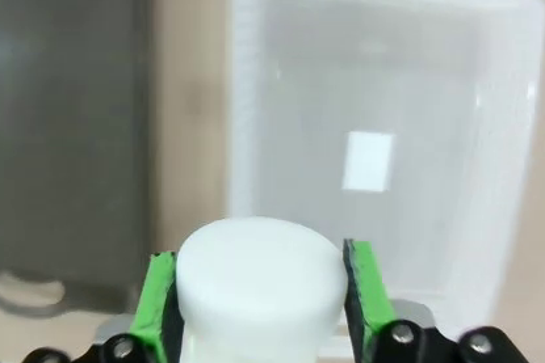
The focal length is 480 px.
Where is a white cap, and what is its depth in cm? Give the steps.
Pixel: (260, 281)
Edges: (177, 287), (346, 287)
Size in the image = 346 − 177 = 169 px
Real size ≈ 4.8 cm
Distance from the camera = focal length × real size / size in the image = 480 × 4.8 / 169 = 13.6 cm
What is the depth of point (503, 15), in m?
0.318
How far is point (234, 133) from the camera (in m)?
0.389
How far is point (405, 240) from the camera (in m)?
0.410
